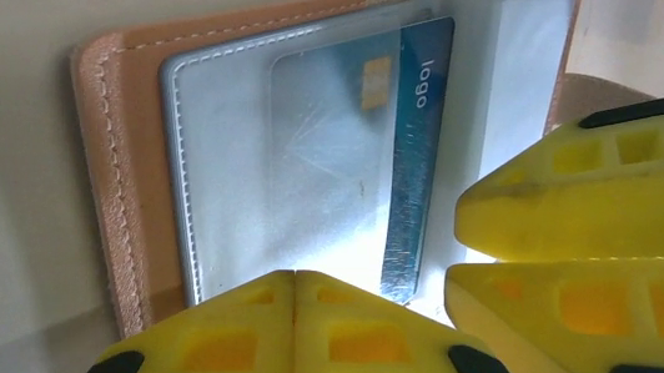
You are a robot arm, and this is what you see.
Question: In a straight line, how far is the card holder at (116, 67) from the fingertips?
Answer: approx 0.054 m

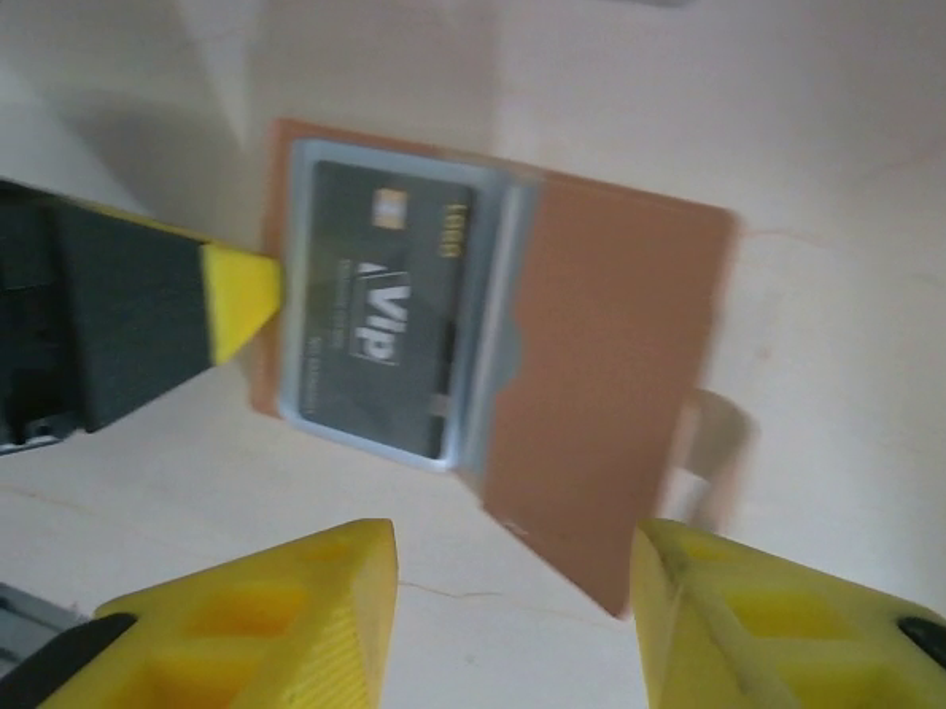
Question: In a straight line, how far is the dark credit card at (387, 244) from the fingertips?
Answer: approx 0.117 m

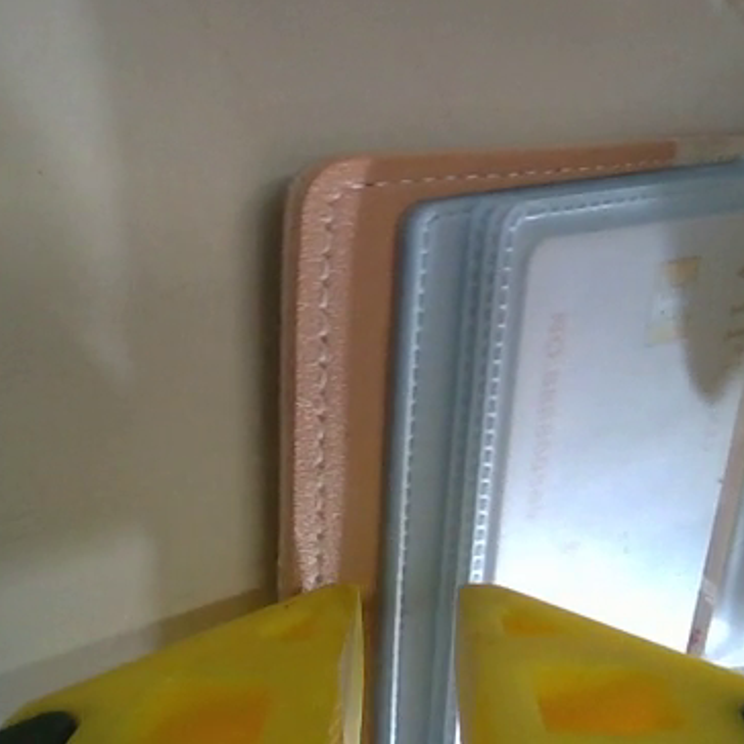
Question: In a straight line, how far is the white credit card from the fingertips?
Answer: approx 0.048 m

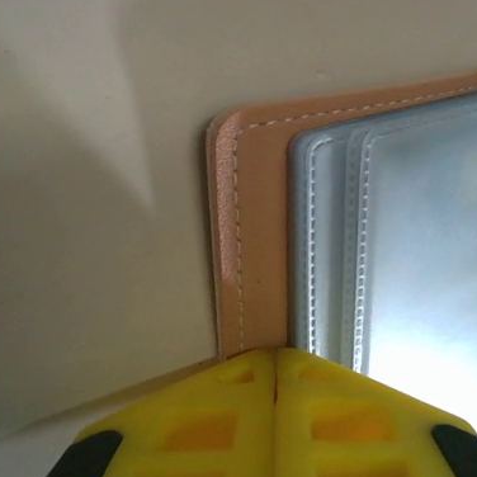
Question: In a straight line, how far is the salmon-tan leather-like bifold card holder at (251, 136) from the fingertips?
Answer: approx 0.046 m

